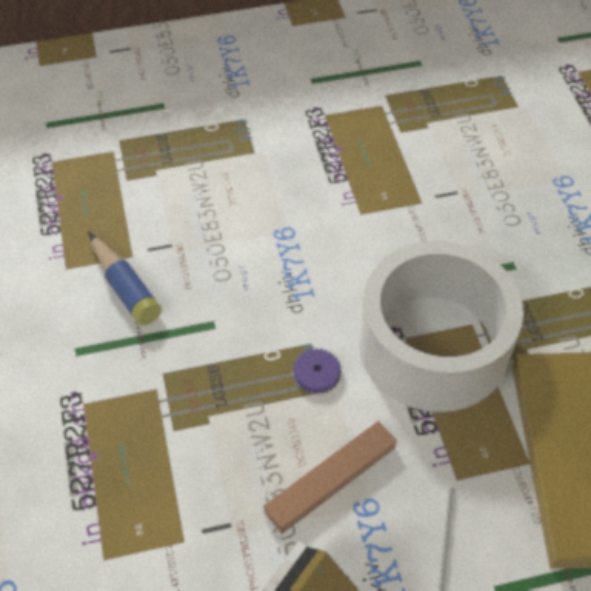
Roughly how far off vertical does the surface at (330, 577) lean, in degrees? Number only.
45
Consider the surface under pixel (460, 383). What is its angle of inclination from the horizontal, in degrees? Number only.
90
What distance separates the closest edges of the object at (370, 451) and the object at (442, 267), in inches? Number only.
0.9
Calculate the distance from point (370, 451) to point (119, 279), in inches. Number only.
7.8
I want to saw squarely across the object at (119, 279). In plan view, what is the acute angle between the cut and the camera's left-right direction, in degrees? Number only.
35
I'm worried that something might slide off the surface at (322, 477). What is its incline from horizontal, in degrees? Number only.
0
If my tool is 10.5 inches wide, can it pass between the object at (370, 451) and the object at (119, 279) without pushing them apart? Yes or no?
No
